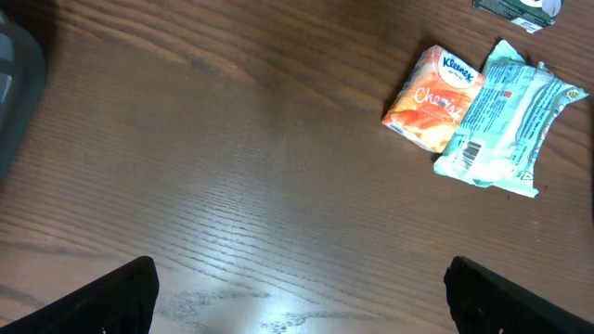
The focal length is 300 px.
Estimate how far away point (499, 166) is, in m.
0.246
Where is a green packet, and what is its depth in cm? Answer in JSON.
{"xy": [487, 159], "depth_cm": 24.8}
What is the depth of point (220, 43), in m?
0.254
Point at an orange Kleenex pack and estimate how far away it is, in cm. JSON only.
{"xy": [442, 87], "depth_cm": 24.0}
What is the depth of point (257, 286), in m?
0.277
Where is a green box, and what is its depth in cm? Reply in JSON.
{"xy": [533, 14], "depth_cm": 24.8}
